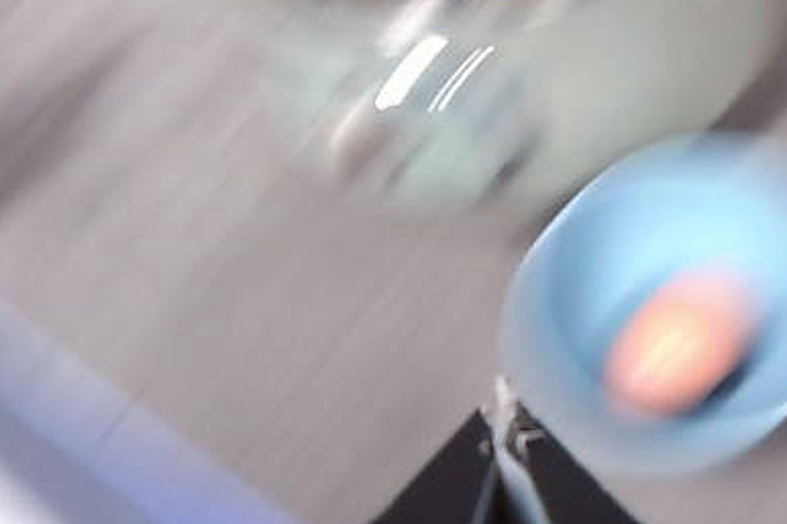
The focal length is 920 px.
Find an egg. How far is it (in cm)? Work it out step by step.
Pixel: (681, 339)
Opposite edges: (640, 309), (722, 382)
Size in the image = √((722 − 640)² + (382 − 309)²) = 110 px
Actual size ≈ 4.2 cm
Distance = focal length × actual size ÷ size in the image = 920 × 4.2 ÷ 110 = 35.1 cm
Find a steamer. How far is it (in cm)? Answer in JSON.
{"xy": [508, 31], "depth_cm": 32.5}
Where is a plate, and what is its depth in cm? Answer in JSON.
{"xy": [569, 286], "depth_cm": 37.8}
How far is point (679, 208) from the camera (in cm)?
38.1
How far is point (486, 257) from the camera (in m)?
0.435
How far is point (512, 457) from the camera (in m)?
0.112
